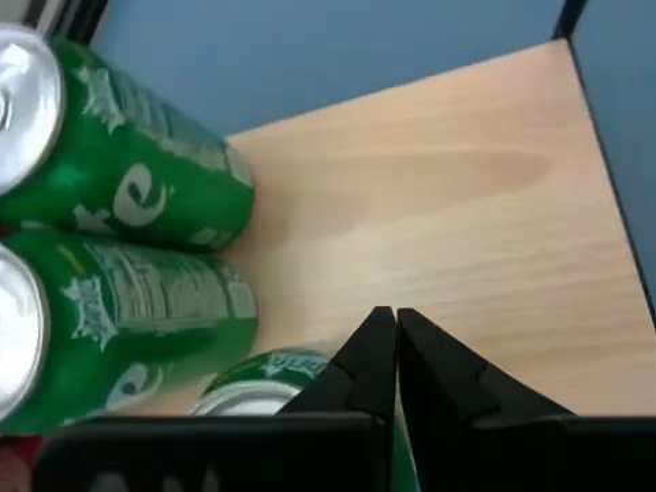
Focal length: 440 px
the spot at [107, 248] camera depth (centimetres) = 15
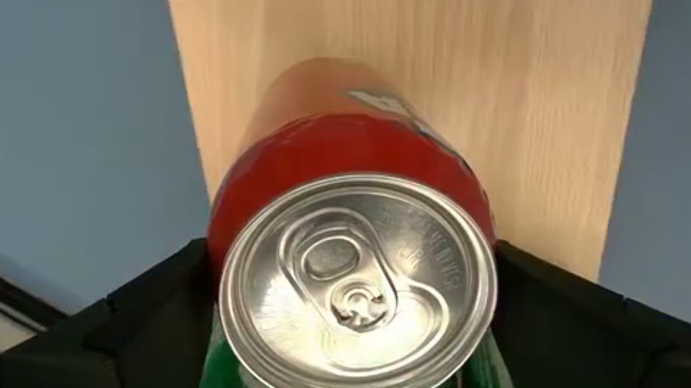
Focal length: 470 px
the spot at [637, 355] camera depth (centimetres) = 7
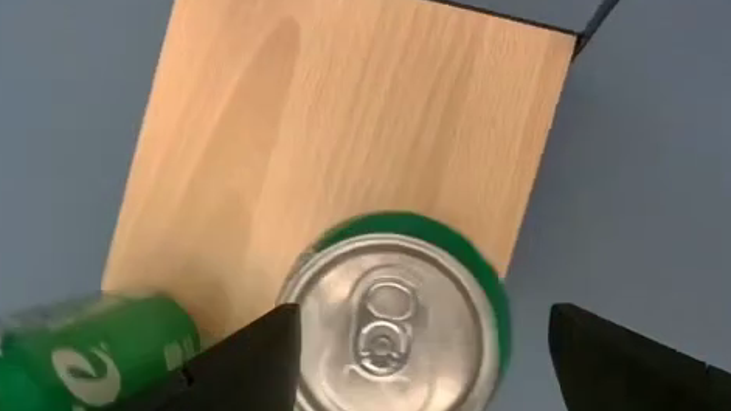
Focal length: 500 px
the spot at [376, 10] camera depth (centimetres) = 25
